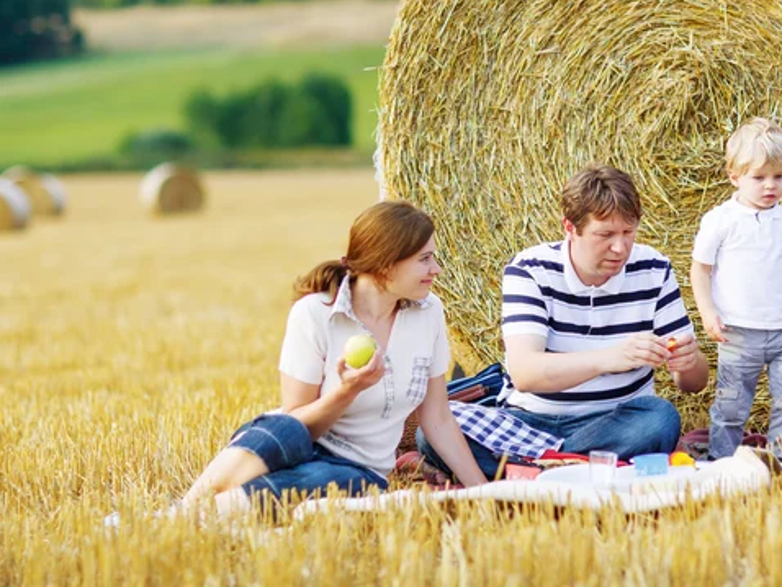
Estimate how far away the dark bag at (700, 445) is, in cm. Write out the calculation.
Edges: (677, 444), (766, 444)
Real span ≈ 33.1 cm
Span in the image = 766 - 677 = 89 px
Focal length ≈ 1290 px
Depth = focal length · real span / span in the image = 1290 · 33.1 / 89 = 479.8 cm
